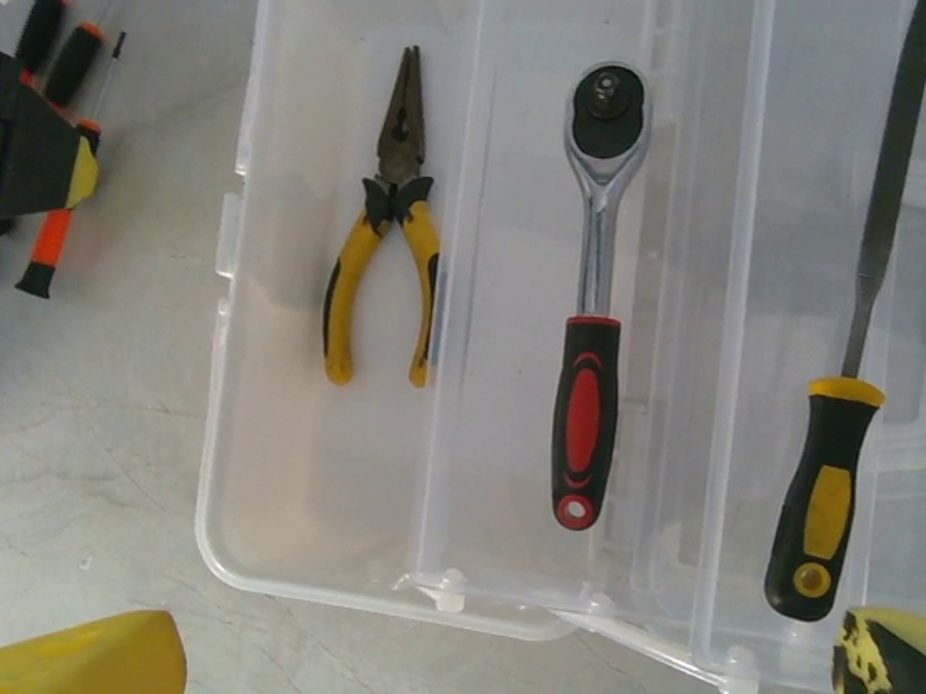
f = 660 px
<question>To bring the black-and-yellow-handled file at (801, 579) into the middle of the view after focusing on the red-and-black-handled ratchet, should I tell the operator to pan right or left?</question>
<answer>right</answer>
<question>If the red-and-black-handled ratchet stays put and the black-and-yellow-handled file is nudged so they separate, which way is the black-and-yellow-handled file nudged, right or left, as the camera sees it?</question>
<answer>right</answer>
